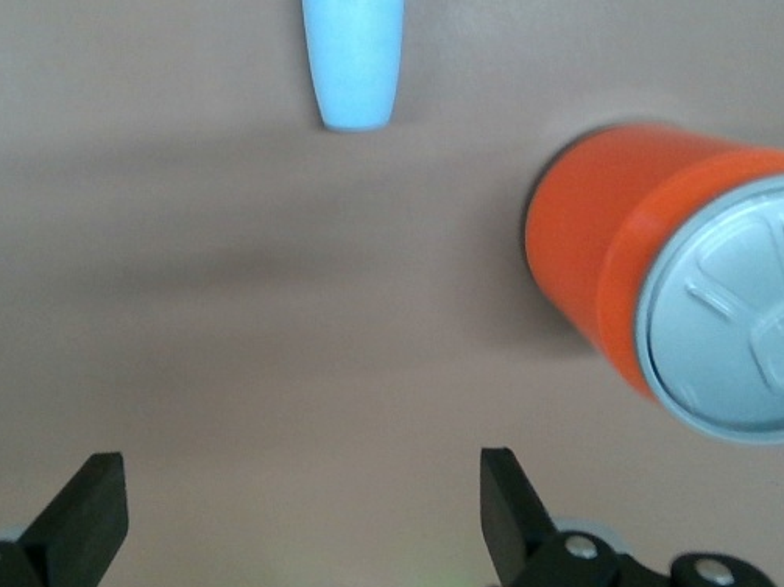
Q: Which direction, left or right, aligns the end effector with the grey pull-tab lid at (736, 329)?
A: right
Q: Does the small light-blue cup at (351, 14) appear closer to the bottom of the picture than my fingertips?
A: no
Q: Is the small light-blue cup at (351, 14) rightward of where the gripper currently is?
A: yes
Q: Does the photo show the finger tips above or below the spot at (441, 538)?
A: above
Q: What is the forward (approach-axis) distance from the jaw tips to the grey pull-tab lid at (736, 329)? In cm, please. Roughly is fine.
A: approximately 18 cm
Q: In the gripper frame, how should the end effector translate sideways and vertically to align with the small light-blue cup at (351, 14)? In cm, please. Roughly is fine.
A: right: 2 cm, up: 18 cm
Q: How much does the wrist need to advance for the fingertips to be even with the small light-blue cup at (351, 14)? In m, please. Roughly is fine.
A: approximately 0.27 m
